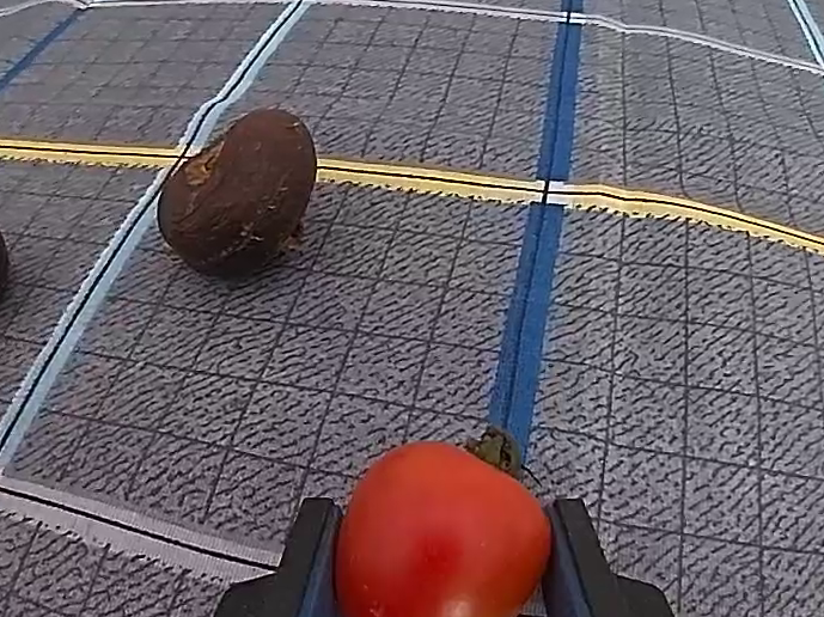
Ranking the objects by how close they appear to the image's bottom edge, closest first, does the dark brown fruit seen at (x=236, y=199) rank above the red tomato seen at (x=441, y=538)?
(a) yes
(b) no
(b) no
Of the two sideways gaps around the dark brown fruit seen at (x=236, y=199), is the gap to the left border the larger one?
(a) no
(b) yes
(a) no
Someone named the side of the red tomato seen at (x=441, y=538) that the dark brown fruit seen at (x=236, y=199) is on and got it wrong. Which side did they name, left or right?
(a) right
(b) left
(a) right
